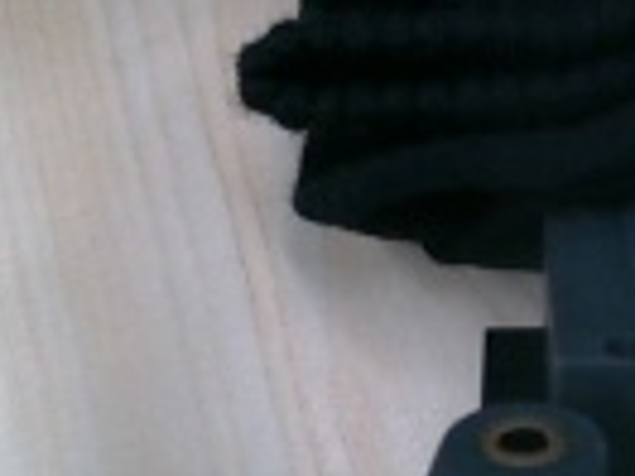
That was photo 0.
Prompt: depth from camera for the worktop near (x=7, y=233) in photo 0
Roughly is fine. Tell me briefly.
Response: Roughly 0.14 metres.

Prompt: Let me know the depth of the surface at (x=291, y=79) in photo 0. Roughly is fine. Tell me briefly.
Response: Estimated at 0.10 metres.

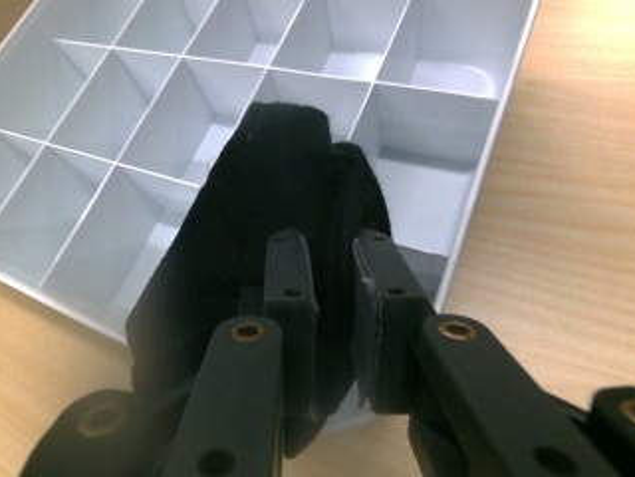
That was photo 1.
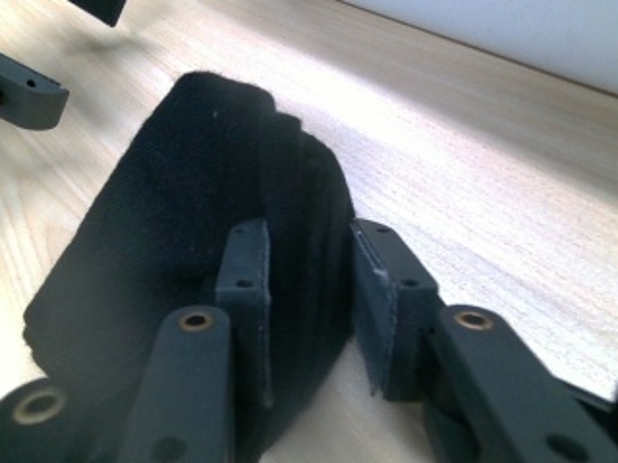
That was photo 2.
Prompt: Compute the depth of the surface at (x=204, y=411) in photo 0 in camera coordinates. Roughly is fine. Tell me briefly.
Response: 0.12 metres from the camera.

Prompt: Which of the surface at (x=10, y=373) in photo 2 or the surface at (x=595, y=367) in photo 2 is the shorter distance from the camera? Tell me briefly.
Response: Closer: the surface at (x=595, y=367) in photo 2

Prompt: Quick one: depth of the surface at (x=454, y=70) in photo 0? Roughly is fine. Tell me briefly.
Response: 0.10 metres or so.

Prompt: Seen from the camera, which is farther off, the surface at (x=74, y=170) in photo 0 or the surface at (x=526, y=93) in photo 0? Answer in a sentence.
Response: The surface at (x=74, y=170) in photo 0 is further away.

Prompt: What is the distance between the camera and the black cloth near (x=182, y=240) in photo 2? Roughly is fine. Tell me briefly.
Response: 0.10 metres.

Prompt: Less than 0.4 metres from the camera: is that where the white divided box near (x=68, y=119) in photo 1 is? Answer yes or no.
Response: Yes.

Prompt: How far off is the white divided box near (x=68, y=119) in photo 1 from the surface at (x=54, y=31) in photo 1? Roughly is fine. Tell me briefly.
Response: Somewhere around 0.09 metres.

